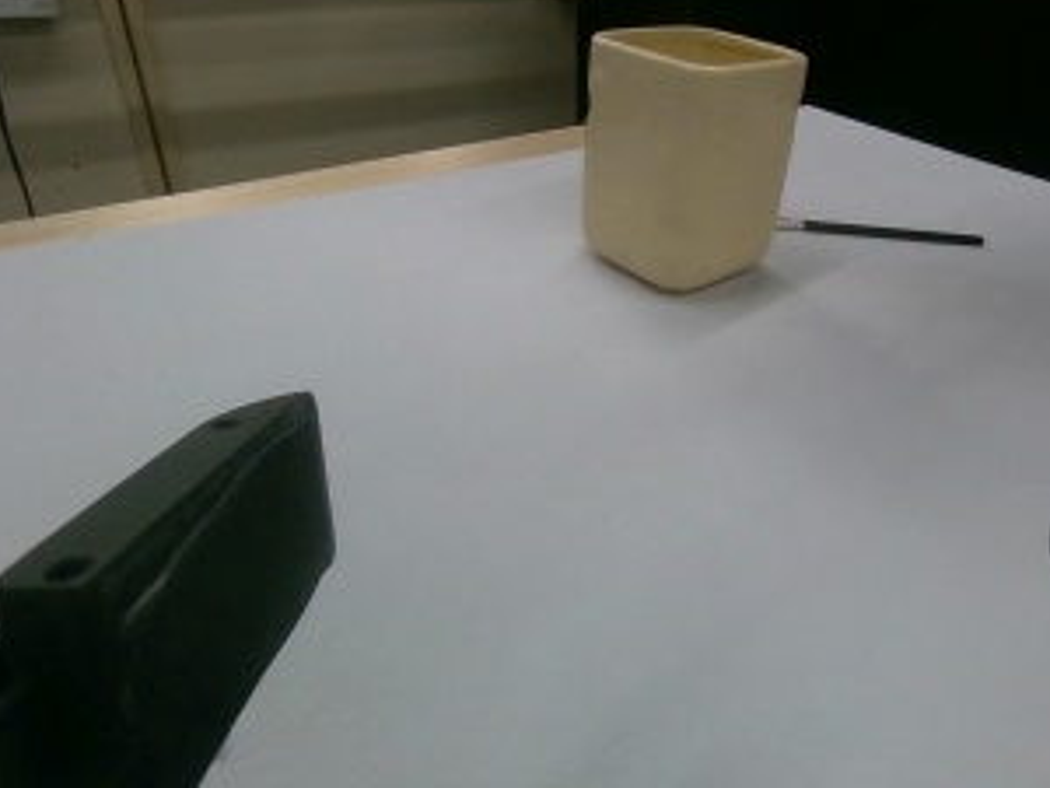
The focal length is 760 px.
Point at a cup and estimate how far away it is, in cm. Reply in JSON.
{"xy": [694, 85], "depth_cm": 31.5}
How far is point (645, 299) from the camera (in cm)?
37.1
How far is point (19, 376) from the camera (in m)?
0.278
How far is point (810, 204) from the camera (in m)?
0.498
